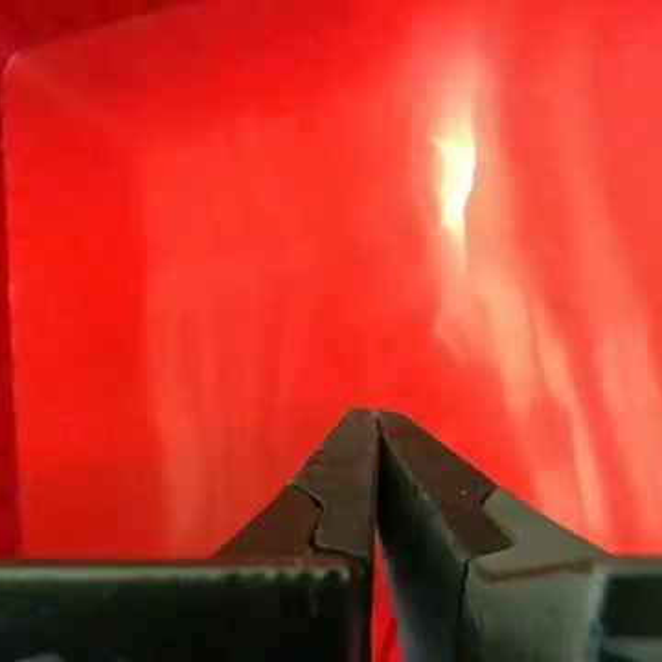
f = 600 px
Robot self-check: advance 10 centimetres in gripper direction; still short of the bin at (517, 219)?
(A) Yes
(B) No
A
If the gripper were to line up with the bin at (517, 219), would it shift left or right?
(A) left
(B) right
B
